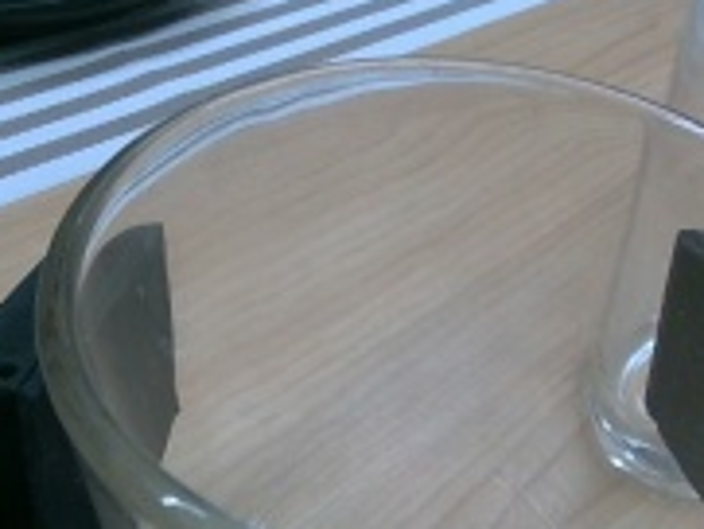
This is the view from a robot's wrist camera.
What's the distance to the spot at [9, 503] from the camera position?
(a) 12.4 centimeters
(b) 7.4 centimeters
(b) 7.4 centimeters
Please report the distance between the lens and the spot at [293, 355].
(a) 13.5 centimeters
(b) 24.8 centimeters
(a) 13.5 centimeters
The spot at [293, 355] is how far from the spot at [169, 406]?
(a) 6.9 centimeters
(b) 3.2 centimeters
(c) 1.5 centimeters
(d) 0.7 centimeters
(b) 3.2 centimeters
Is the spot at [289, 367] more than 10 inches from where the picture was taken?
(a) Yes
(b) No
(b) No
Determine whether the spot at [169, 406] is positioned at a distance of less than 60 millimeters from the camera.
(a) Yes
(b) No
(b) No
